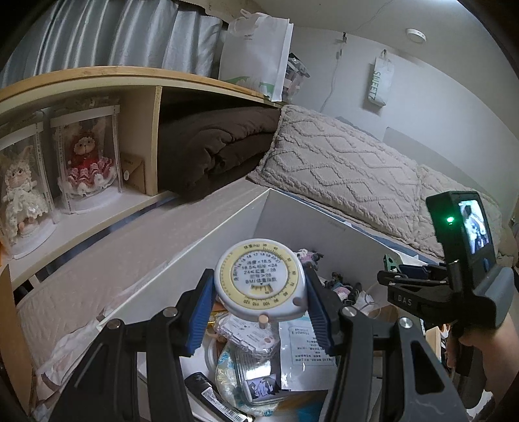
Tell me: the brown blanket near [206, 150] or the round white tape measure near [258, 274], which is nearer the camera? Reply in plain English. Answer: Between the brown blanket near [206, 150] and the round white tape measure near [258, 274], the lens is nearest to the round white tape measure.
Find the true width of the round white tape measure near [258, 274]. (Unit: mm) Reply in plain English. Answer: The estimated width of the round white tape measure near [258, 274] is 50mm.
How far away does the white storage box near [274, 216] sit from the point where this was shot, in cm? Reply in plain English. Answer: The range from the camera to the white storage box near [274, 216] is 34.2cm.
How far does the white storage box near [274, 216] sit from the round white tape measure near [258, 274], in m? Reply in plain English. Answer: The white storage box near [274, 216] lies at a distance from the round white tape measure near [258, 274] of about 0.239m.
